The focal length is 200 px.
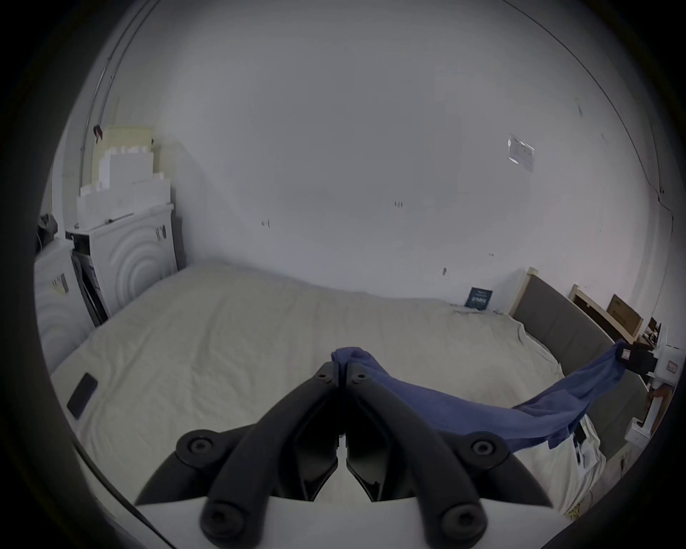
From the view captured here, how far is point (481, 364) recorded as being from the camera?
620mm

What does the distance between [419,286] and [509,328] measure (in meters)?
0.59

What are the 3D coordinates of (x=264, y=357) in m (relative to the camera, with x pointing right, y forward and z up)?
(-0.237, 0.548, -0.246)

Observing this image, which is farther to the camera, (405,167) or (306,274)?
(306,274)

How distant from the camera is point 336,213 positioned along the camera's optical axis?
3.113ft

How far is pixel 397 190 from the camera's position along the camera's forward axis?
2.898 feet

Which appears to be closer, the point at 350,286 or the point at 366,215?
the point at 366,215

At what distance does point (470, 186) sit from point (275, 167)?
3.212 ft

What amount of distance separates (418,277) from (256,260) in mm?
903

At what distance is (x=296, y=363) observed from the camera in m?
0.55

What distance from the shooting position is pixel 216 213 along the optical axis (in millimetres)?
977

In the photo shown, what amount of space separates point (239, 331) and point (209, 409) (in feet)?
0.98

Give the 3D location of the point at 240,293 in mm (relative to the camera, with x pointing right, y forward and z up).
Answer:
(-452, 819, -82)

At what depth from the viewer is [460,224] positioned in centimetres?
92.1

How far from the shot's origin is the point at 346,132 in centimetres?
78.5

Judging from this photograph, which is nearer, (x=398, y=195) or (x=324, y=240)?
(x=398, y=195)

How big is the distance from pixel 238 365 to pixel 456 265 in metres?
1.10

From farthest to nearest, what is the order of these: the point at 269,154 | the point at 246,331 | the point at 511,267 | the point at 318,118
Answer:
the point at 511,267, the point at 269,154, the point at 318,118, the point at 246,331

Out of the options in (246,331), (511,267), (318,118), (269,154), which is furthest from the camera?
(511,267)

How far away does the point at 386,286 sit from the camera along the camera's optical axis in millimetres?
1081

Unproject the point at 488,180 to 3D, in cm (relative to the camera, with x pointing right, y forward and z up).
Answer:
(75.9, 80.7, 49.5)

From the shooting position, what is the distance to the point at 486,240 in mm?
937

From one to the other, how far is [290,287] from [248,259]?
0.34m
